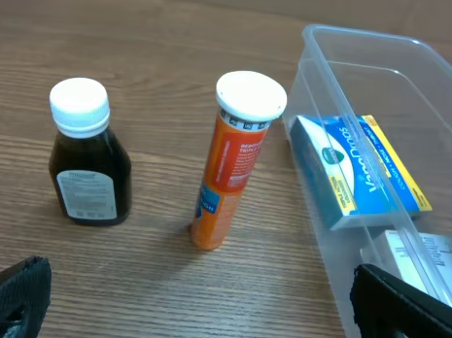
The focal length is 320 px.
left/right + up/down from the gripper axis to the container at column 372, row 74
18.8 cm to the right / 1.0 cm up
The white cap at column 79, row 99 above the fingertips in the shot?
yes
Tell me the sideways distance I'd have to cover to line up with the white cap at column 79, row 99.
6.3 cm to the left
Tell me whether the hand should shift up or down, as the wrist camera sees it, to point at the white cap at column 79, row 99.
up
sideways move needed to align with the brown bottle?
6.4 cm to the left
